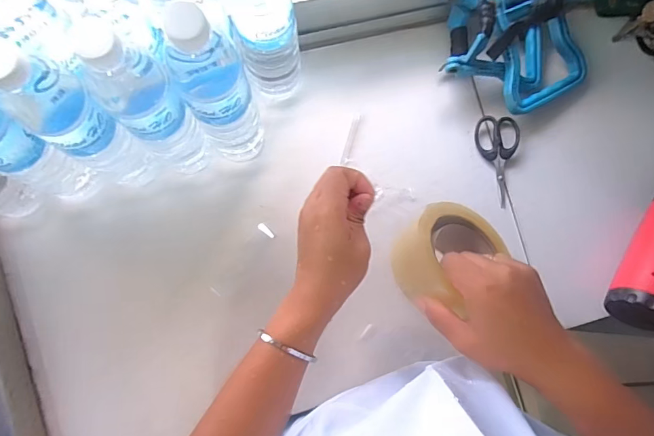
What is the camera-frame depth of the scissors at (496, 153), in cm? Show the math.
Opposite edges: (504, 116), (504, 208)
True span parallel to the image plane ≈ 11.4 cm
Span in pixels = 208 − 116 = 92 px
Focal length ≈ 420 px
Distance = focal length × true span ÷ span in pixels = 420 × 11.4 ÷ 92 = 52.0 cm
